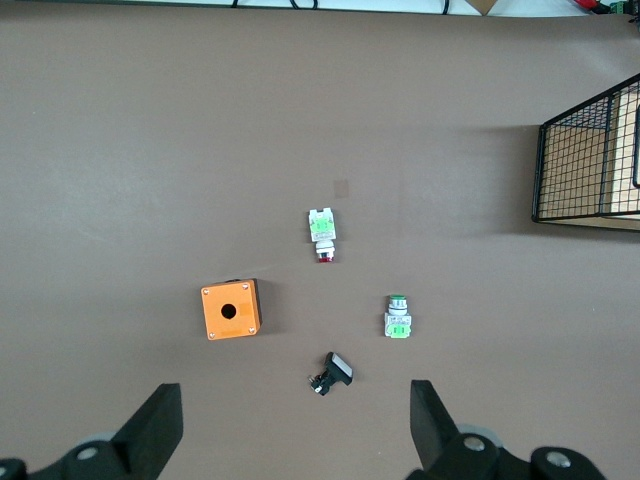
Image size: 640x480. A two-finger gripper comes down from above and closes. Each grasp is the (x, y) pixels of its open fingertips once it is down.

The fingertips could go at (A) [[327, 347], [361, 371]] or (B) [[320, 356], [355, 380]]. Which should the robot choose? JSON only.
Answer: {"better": "B", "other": "slips"}

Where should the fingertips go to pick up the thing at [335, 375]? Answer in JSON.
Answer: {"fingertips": [[316, 352], [354, 389]]}

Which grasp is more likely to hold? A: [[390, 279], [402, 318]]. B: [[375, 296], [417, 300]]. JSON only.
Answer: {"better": "B", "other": "finger_hits_object"}

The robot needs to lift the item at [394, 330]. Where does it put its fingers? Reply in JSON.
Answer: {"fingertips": [[378, 314], [413, 316]]}

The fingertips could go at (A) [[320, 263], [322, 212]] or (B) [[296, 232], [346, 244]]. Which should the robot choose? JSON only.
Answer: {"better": "B", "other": "finger_hits_object"}

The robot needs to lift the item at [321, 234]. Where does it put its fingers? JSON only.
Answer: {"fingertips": [[305, 238], [340, 232]]}

